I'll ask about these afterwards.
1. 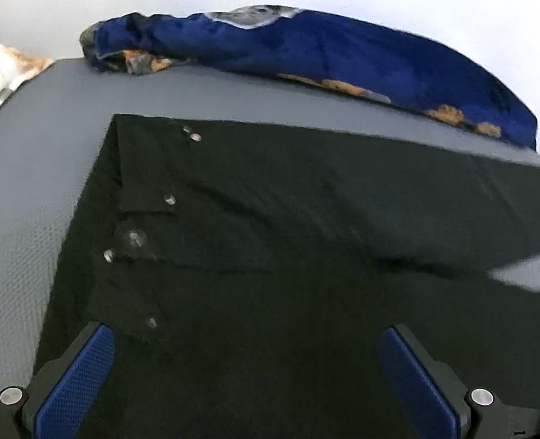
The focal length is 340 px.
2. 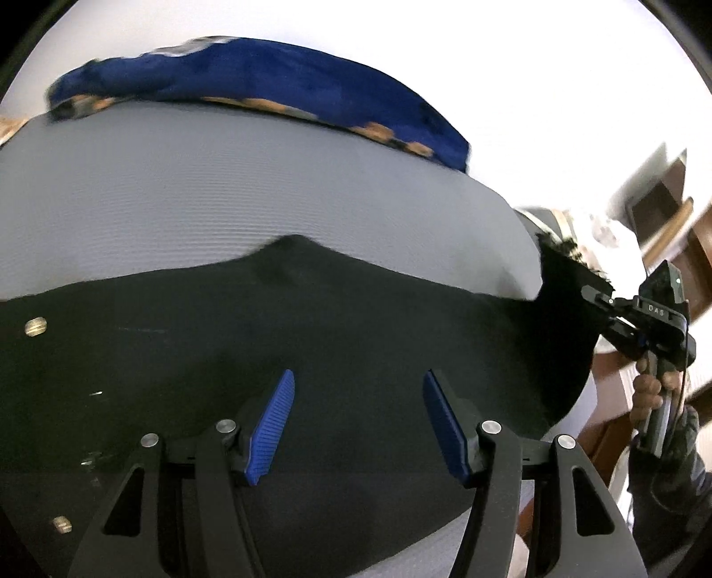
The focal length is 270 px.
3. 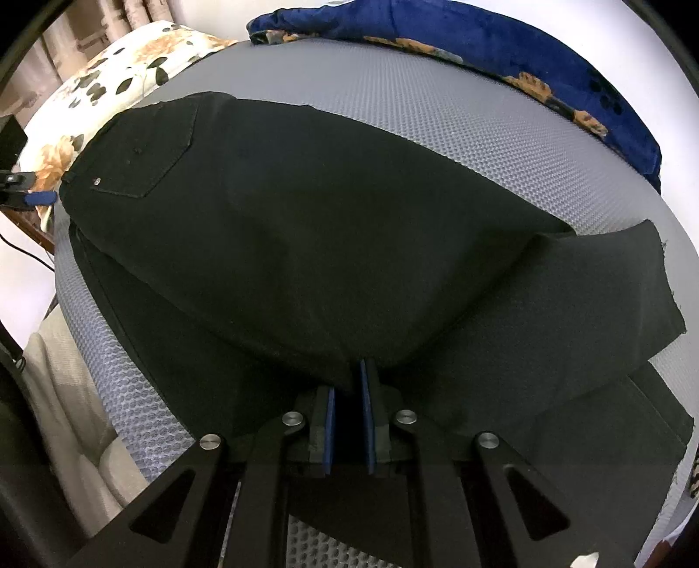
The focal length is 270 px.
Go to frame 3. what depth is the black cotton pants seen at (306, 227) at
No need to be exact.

15 centimetres

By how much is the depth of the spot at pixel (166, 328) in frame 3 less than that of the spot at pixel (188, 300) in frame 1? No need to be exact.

11 centimetres

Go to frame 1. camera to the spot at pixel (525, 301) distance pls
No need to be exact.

30 centimetres

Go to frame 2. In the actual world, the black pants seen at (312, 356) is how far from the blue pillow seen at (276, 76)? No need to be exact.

37 centimetres

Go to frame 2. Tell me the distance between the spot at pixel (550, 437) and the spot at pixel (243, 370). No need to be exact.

35 centimetres

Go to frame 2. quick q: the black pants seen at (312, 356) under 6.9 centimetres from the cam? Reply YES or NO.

NO

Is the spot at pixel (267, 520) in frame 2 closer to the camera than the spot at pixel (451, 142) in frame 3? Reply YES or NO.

YES

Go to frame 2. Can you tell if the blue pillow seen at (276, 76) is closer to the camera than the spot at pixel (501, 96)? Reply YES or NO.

YES

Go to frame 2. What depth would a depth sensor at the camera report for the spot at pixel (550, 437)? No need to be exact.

25 centimetres

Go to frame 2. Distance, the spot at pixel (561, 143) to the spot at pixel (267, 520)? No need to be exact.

101 centimetres

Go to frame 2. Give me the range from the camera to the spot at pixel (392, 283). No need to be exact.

24 centimetres

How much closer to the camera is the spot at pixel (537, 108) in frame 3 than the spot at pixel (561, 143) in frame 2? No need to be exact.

34 centimetres

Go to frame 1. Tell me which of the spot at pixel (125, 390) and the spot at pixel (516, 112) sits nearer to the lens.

the spot at pixel (125, 390)

